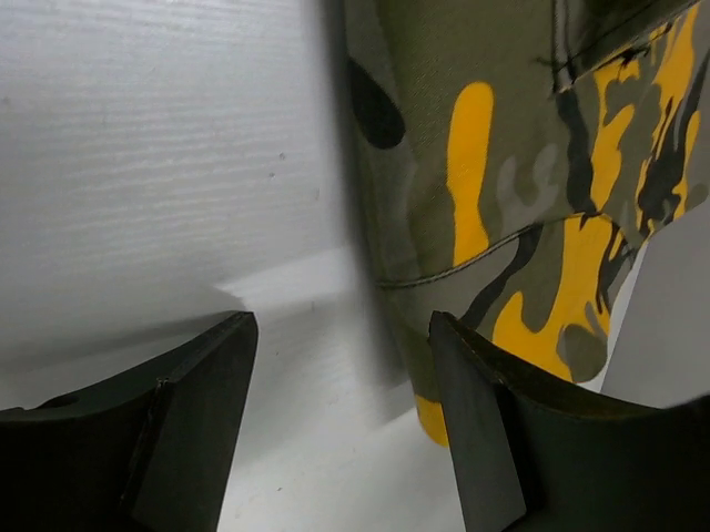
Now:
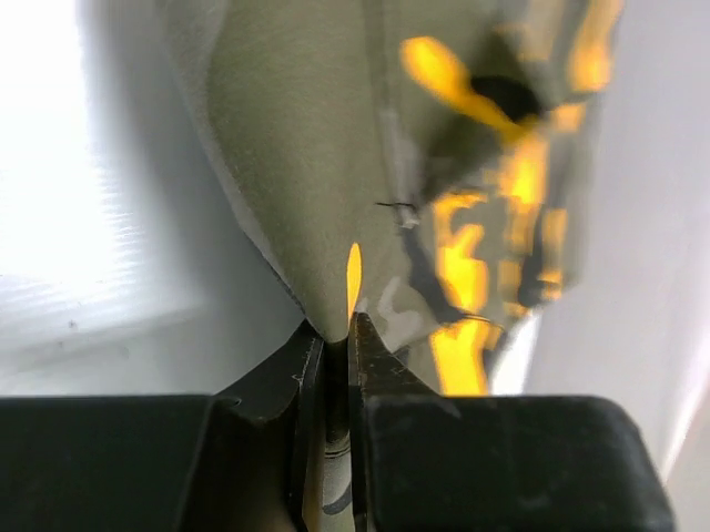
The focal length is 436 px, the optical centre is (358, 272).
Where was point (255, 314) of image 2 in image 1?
hidden
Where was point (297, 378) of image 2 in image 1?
on the gripper
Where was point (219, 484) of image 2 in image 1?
on the gripper
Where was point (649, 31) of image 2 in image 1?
out of view
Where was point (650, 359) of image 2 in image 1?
out of view
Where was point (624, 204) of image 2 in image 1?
out of view
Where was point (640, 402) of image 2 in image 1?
out of view
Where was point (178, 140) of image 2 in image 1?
out of view
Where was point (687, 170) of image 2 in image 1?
out of view
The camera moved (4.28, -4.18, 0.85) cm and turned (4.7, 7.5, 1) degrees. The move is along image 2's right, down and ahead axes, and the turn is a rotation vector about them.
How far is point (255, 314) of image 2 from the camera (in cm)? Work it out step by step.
Match in image 1: hidden, so can't triangulate
Depth by eye ≈ 17.4 cm
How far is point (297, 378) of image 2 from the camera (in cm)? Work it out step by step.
Match in image 1: it moves with the camera, so can't triangulate
Depth by eye ≈ 8.7 cm
